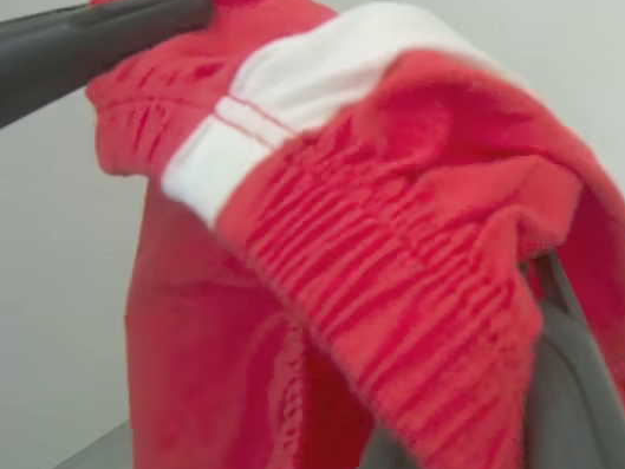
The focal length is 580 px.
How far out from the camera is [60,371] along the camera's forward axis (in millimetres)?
757

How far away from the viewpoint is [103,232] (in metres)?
0.752

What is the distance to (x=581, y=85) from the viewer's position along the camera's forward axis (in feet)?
2.368

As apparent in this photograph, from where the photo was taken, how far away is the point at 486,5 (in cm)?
79.7

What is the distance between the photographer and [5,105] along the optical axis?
0.160m

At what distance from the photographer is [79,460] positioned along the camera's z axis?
0.782 metres

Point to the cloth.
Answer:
[467,299]

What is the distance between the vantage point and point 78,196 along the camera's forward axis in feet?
2.390

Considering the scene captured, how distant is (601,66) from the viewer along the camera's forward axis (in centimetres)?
68.9

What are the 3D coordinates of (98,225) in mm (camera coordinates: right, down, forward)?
(-232, -10, 747)

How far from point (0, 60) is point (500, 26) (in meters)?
0.758

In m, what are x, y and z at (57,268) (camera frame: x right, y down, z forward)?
(-0.269, 0.039, 0.732)
